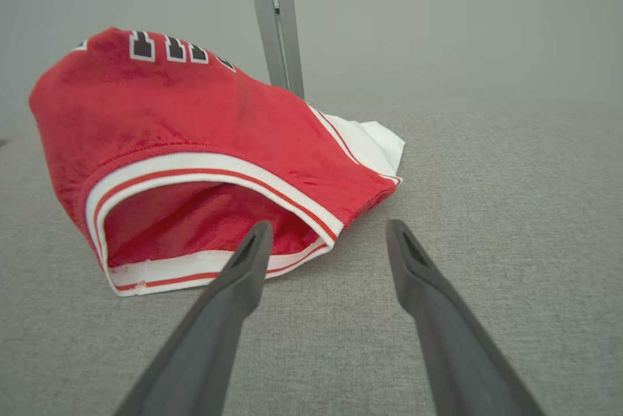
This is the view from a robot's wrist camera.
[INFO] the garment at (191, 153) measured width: 16.9 cm.
